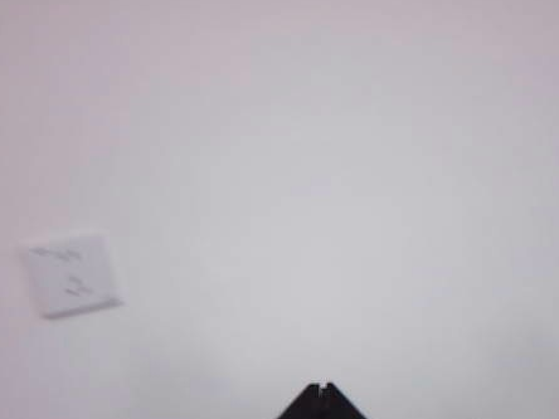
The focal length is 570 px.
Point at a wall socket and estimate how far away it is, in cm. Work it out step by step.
Pixel: (68, 268)
Edge pixels: (62, 240), (80, 311)
Apparent size = √((80 − 62)² + (311 − 240)²) = 73 px
Physical size ≈ 8.9 cm
Distance from the camera = focal length × physical size / apparent size = 570 × 8.9 / 73 = 69.5 cm
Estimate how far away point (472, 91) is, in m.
0.832
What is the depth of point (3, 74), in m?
0.615
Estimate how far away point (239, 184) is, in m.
0.737
